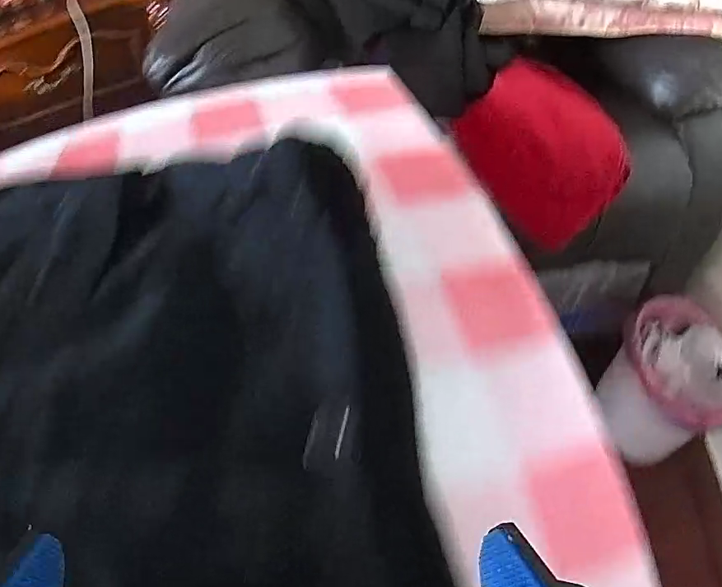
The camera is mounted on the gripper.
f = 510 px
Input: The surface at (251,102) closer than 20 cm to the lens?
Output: no
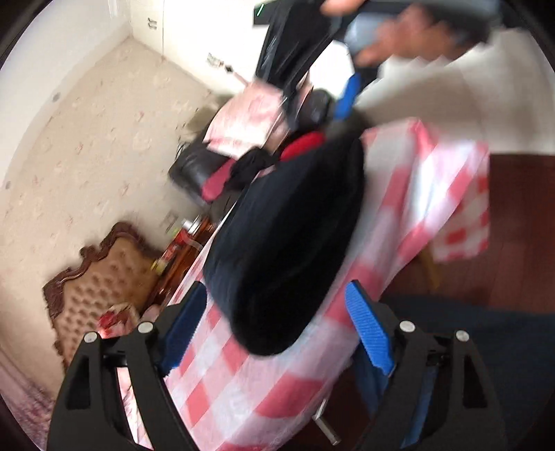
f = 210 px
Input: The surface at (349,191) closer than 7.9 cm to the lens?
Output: no
